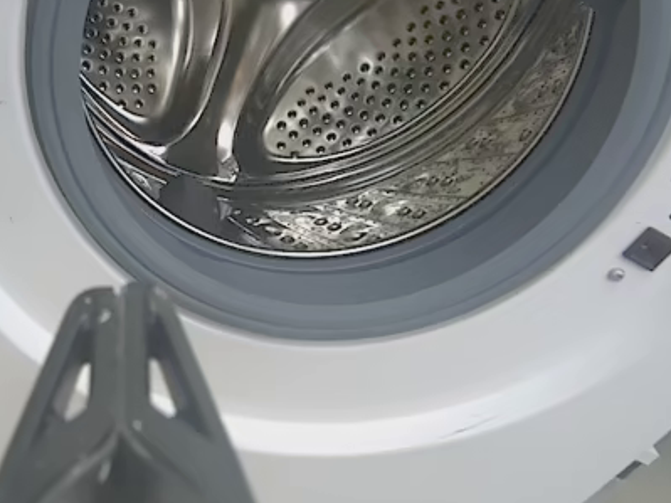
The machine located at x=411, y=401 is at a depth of 56.7 centimeters.
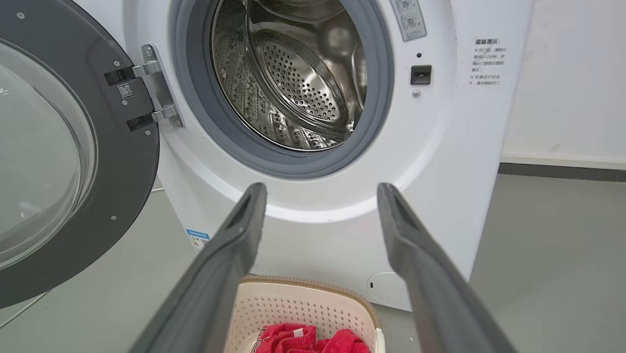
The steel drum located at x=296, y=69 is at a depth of 77.0 centimeters.
